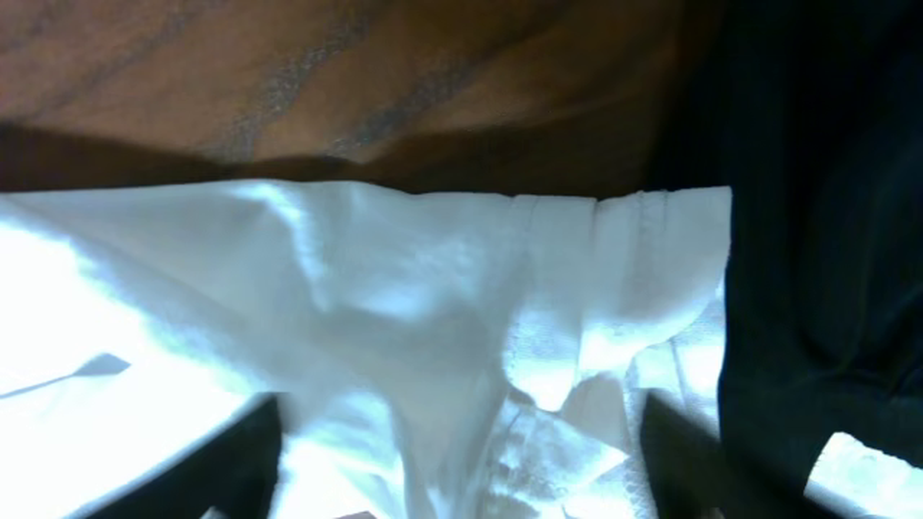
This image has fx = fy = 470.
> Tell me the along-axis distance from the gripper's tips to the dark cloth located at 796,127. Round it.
about 4 cm
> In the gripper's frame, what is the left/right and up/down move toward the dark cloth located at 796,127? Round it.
right: 8 cm, then up: 5 cm
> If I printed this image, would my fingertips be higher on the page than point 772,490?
yes
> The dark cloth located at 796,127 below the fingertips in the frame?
no
